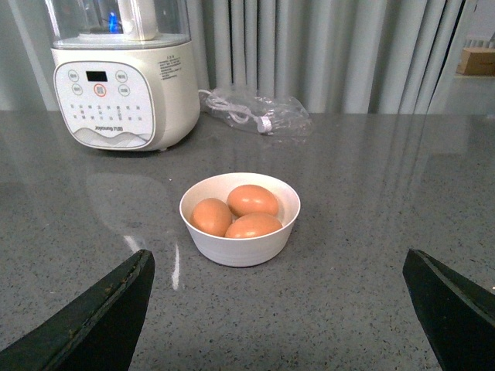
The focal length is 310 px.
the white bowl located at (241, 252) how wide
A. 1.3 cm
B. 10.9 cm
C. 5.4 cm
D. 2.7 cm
B
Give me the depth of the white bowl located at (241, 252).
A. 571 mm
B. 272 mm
B
